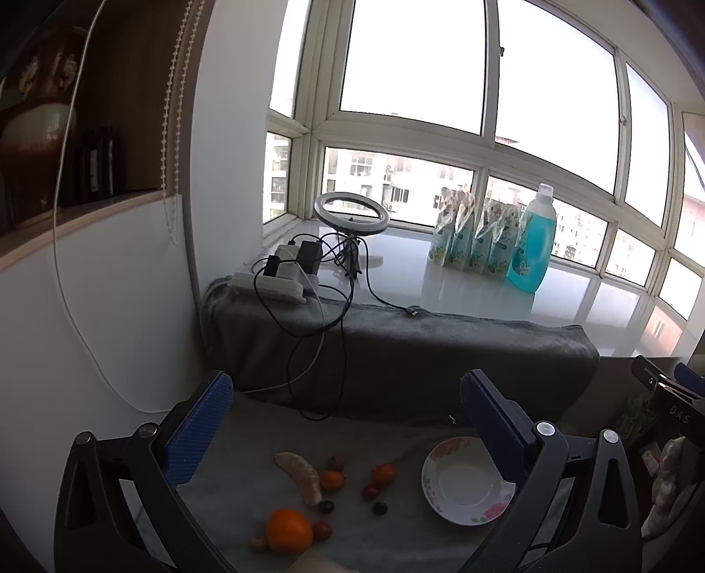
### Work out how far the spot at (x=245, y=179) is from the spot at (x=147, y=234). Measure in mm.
Around 304 mm.

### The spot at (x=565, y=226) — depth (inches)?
Its depth is about 40.1 in.

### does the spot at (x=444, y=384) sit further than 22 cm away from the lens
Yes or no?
yes

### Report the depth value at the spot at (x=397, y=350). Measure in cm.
I'd say 42.6 cm.

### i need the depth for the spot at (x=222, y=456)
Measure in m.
Somewhere near 0.362 m.

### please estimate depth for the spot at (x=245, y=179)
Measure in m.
That's 0.537 m.

